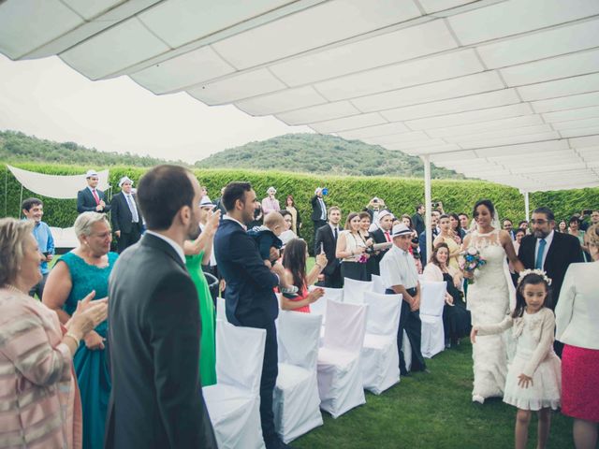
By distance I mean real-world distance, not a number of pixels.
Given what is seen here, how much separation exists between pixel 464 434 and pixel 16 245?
3558 mm

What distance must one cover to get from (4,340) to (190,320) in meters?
0.83

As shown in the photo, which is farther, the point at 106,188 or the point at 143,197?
the point at 106,188

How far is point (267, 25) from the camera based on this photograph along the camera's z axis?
3.29 metres

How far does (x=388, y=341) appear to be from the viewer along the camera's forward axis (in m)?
4.84

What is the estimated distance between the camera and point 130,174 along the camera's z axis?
1731 centimetres

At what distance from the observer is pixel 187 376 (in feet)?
4.55

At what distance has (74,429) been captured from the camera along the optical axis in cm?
200

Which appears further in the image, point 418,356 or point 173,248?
point 418,356

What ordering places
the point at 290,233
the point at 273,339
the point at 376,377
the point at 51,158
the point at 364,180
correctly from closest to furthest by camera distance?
the point at 273,339 < the point at 376,377 < the point at 290,233 < the point at 364,180 < the point at 51,158

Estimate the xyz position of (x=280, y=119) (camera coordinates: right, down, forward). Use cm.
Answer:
(-24, -134, 571)

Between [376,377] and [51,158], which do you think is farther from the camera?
[51,158]

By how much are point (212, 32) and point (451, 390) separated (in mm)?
4106

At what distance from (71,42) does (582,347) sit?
13.5ft

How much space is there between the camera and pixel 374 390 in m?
4.62

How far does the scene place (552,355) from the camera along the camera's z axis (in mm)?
3271

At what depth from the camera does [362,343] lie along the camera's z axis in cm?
434

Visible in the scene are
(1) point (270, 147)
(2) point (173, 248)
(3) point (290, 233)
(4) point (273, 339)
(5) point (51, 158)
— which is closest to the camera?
(2) point (173, 248)

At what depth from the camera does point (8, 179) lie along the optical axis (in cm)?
1614

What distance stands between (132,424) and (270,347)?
73.7 inches

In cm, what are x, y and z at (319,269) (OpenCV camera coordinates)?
(21, 47, 469)

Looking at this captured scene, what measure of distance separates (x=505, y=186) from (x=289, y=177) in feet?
40.4

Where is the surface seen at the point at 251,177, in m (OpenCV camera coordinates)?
(-1.92, -1.88, 17.92)
